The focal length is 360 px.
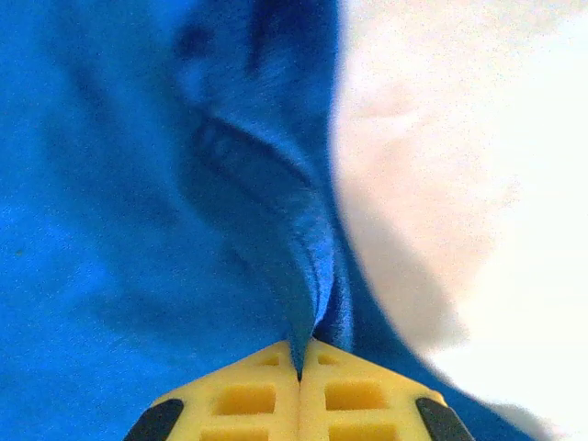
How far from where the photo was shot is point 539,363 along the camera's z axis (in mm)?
94

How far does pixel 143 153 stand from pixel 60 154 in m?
0.03

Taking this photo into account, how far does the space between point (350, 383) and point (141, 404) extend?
86mm

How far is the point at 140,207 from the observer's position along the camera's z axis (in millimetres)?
110

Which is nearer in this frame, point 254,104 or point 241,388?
point 241,388

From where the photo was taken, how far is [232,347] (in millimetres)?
110

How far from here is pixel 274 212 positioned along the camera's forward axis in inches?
3.96

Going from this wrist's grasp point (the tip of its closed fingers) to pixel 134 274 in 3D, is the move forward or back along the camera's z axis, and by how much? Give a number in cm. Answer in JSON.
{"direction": "forward", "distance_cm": 2.0}

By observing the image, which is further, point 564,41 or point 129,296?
point 129,296

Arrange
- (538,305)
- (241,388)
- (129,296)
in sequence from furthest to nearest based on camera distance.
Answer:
1. (129,296)
2. (538,305)
3. (241,388)

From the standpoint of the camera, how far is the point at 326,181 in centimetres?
9.8

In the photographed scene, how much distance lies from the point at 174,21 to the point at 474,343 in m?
0.12

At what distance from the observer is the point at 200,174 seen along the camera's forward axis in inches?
4.11

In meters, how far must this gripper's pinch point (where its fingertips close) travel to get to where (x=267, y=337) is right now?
0.02

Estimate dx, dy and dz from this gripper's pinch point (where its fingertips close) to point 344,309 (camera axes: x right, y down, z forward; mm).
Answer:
(13, -12, 6)

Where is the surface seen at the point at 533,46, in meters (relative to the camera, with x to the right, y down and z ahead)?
(0.056, -0.042, 0.084)

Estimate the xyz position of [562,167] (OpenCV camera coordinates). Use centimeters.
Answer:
(6.5, -1.4, 8.6)

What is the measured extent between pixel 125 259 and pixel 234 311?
3.8 centimetres

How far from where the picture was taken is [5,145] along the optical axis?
11.3cm

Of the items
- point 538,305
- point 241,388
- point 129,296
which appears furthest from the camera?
point 129,296

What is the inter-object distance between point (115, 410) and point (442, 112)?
0.461 feet

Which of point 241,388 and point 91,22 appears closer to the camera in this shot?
point 241,388

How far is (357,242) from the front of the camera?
0.325ft

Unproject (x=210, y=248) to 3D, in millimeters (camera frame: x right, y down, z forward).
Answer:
(-25, 7, 107)

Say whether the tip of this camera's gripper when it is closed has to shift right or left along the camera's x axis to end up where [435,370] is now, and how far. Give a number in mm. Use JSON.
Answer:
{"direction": "right", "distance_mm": 39}

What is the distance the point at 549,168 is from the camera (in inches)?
3.42
